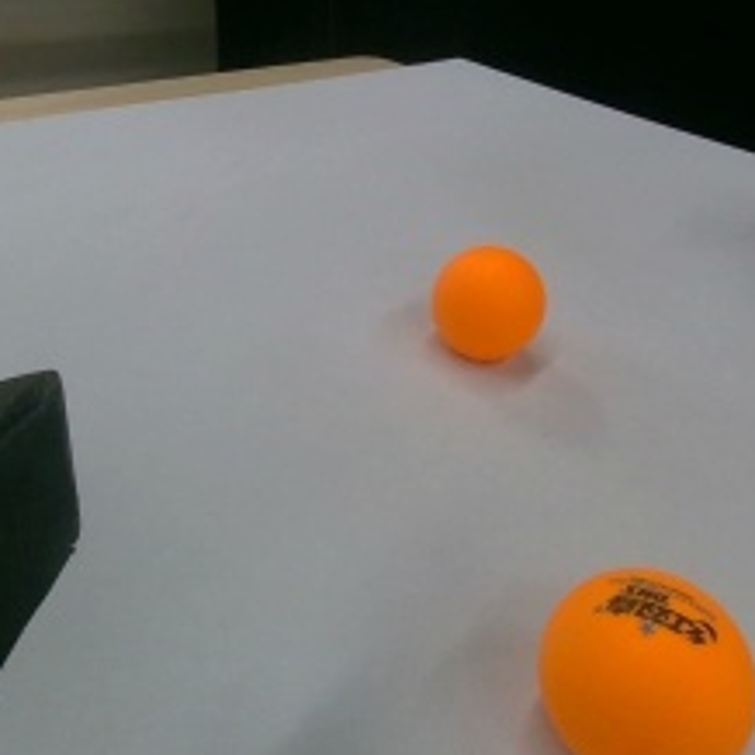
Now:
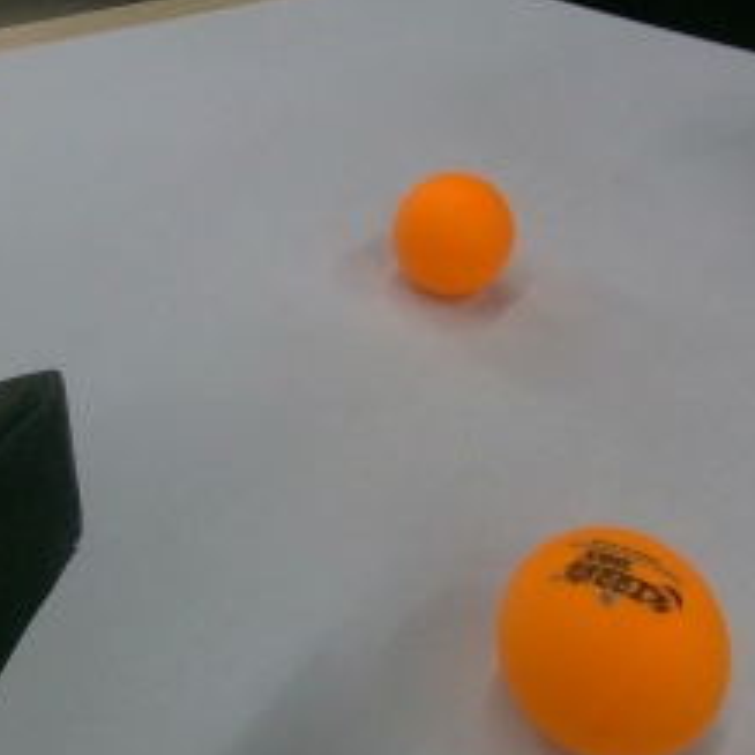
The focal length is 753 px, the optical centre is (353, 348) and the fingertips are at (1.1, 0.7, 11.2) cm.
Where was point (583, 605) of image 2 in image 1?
[625, 634]
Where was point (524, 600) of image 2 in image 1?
[568, 629]
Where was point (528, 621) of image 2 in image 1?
[571, 648]
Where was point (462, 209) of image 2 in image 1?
[499, 280]
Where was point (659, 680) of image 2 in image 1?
[696, 706]
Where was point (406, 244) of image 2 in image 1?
[444, 309]
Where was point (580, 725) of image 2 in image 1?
[619, 749]
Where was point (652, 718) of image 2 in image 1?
[688, 744]
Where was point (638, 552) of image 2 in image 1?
[675, 590]
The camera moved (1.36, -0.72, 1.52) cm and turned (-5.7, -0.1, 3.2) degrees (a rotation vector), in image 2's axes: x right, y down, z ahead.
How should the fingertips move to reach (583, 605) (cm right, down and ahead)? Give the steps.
Same point in image 1: (625, 634)
Lens distortion: small
Without the rotation = (625, 634) rotated by (5.7, 0.1, -3.2) degrees = (631, 536)
Parallax in y = 536 - 605 = -69 px
Pixels from centre = 536 - 348 = 188 px
Depth = (focal length · move down - pixels from centre · move ahead) / parallax = (753 · (-0.72) - 188 · 1.52) / (-69) = (-542.16 - 285.76) / (-69) = -827.92 / (-69) = 12.0 cm
Right of the camera = (x - centre x) · depth / focal length = (583 - 353) · 12.0 / 753 = 3.7 cm
Down from the camera = (y - centre y) · depth / focal length = (605 - 348) · 12.0 / 753 = 4.1 cm
From the fingertips = (right, down, depth) - fingertips = (3.7, 4.1, 12.0) - (1.1, 0.7, 11.2) = (2.6, 3.4, 0.8) cm
Between the fingers? no
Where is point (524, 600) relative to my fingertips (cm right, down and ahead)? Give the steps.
Same point in image 1: (568, 629)
Lens distortion: small
Without the rotation = (568, 629) rotated by (5.7, 0.1, -3.2) degrees = (576, 535)
Parallax in y = 535 - 600 = -65 px
Pixels from centre = 535 - 348 = 187 px
Depth = (focal length · move down - pixels from centre · move ahead) / parallax = (753 · (-0.72) - 187 · 1.52) / (-65) = (-542.16 - 284.24) / (-65) = -826.4 / (-65) = 12.7 cm
Right of the camera = (x - centre x) · depth / focal length = (524 - 353) · 12.7 / 753 = 2.9 cm
Down from the camera = (y - centre y) · depth / focal length = (600 - 348) · 12.7 / 753 = 4.3 cm
From the fingertips = (right, down, depth) - fingertips = (2.9, 4.3, 12.7) - (1.1, 0.7, 11.2) = (1.8, 3.6, 1.5) cm
Between the fingers? no
